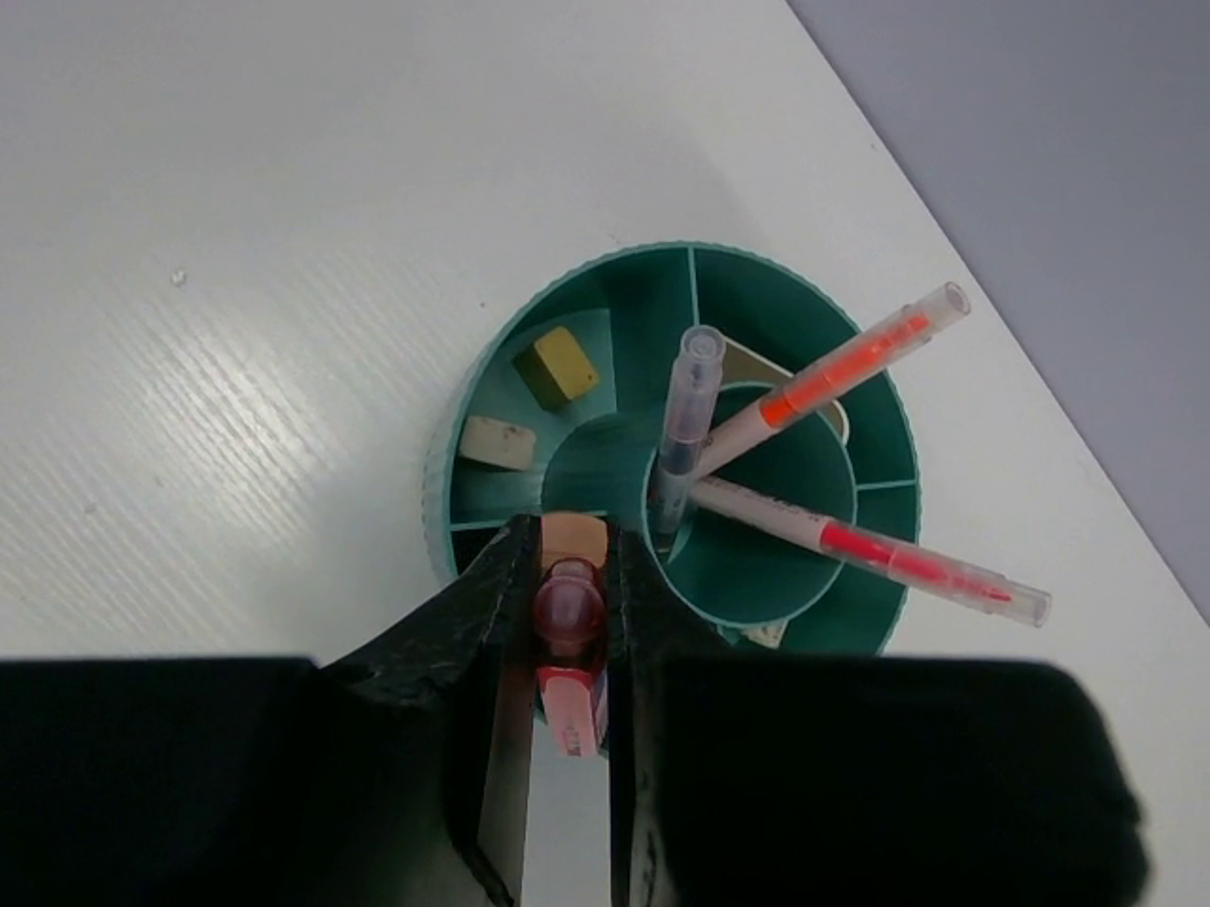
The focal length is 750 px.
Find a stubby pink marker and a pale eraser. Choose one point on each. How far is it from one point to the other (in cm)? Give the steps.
Stubby pink marker: at (570, 643), depth: about 11.7 cm
Pale eraser: at (500, 441), depth: about 20.2 cm
Offset in the image plane: about 4.1 cm
Depth offset = 20.2 - 11.7 = 8.5 cm
Distance = sqrt(offset in the image plane^2 + depth offset^2) = sqrt(4.1^2 + 8.5^2) = 9.4 cm
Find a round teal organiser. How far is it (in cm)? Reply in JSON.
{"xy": [876, 420], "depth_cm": 23.7}
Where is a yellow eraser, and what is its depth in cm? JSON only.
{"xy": [562, 363], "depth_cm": 23.4}
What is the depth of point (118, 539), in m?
0.241
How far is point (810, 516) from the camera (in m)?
0.195
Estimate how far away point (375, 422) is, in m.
0.270
